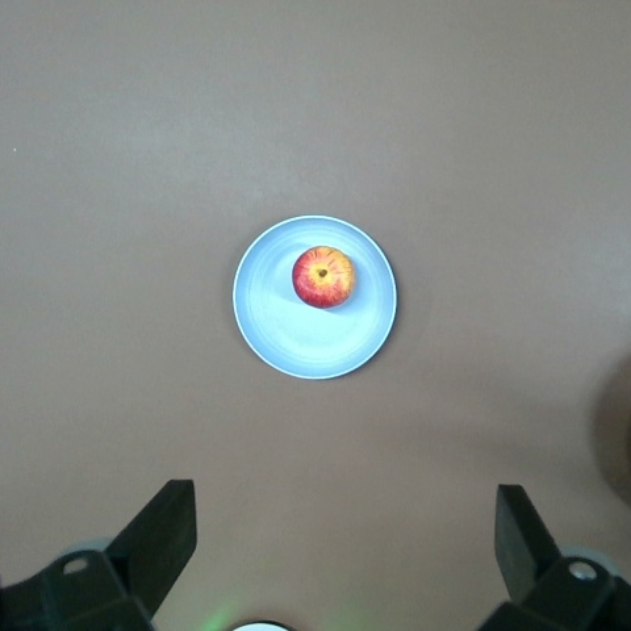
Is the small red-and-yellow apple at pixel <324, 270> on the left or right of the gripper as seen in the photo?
left

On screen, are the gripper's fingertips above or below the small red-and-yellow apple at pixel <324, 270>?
below

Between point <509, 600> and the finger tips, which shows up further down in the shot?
point <509, 600>

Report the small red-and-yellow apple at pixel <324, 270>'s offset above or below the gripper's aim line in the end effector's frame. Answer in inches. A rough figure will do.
3 up

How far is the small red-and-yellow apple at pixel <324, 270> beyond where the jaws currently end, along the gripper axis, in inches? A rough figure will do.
17

